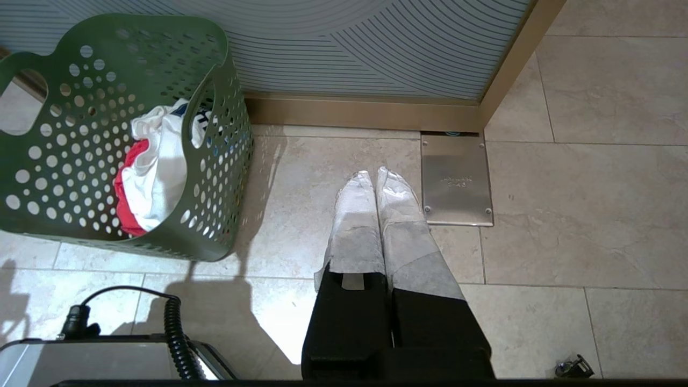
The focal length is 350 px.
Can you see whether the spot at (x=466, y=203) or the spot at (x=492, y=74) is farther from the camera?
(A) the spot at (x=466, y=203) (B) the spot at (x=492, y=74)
A
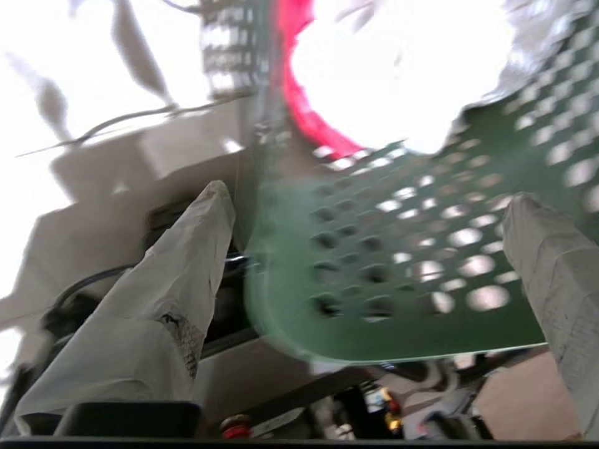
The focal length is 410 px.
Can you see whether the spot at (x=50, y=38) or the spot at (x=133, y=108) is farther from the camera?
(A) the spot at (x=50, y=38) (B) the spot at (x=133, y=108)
B
